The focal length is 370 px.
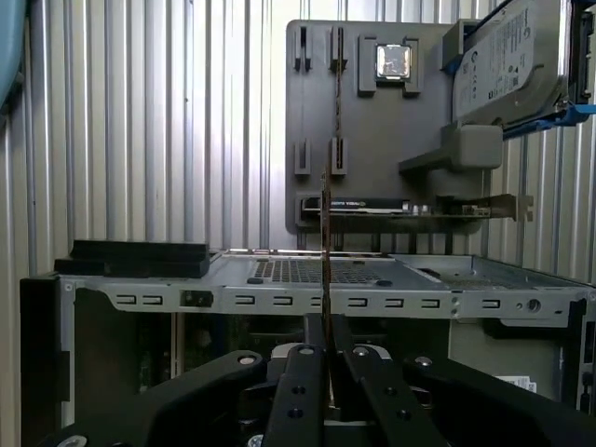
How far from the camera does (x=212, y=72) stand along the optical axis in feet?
1.219

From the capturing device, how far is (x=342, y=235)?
38.6cm

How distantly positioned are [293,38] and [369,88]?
0.295 ft

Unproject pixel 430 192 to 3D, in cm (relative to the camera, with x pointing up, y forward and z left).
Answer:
(3.7, 38.0, -13.6)

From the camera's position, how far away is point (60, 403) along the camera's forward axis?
8.61 inches

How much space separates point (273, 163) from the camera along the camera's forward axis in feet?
1.239

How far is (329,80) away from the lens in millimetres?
369

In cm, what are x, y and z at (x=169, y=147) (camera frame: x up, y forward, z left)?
(8.2, 37.3, 13.2)

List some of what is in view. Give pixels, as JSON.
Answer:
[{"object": "ram", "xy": [327, 223]}]

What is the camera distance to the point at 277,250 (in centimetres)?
38.1

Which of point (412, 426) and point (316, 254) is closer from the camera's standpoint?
point (412, 426)

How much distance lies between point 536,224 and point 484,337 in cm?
22.2

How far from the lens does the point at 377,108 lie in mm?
373

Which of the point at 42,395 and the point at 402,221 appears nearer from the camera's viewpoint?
the point at 42,395

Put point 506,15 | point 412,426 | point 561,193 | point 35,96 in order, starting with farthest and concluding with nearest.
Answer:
point 561,193 → point 35,96 → point 506,15 → point 412,426

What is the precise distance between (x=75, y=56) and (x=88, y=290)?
0.268 m

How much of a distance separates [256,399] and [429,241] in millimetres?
323

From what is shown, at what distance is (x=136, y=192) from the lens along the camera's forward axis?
37.4cm
